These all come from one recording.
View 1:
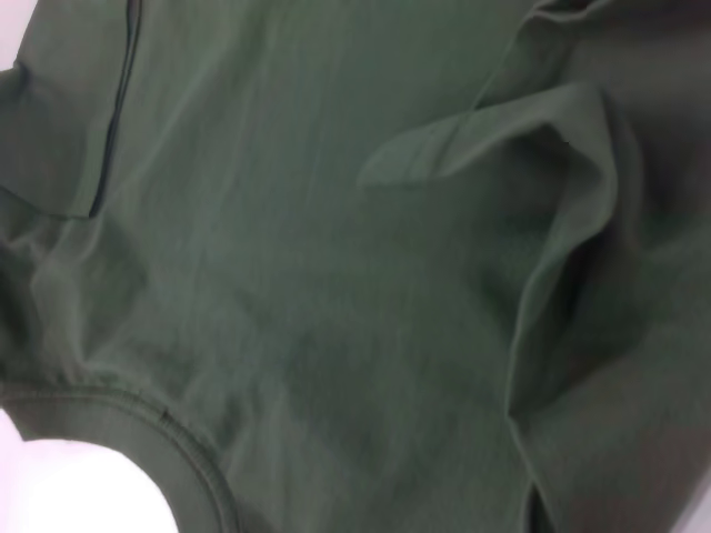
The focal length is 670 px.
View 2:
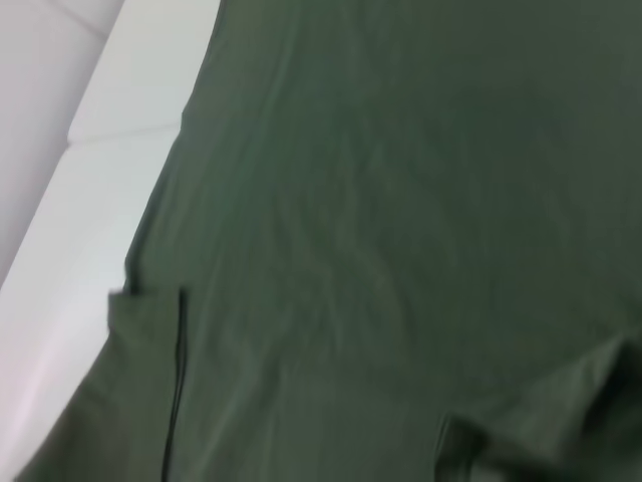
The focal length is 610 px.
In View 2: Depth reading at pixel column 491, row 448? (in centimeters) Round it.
roughly 30 cm
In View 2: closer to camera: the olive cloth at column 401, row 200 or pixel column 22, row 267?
the olive cloth at column 401, row 200
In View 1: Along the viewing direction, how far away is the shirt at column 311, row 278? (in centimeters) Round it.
roughly 28 cm
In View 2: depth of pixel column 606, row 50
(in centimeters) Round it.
roughly 35 cm
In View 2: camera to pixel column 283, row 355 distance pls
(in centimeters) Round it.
roughly 42 cm
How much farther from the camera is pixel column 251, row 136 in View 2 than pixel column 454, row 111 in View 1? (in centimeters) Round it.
29 cm
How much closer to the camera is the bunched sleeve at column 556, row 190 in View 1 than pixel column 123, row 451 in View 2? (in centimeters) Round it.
25 cm
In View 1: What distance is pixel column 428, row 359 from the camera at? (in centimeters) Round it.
roughly 25 cm
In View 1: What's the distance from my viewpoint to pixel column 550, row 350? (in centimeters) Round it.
roughly 22 cm
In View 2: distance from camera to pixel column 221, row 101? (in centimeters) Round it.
roughly 61 cm
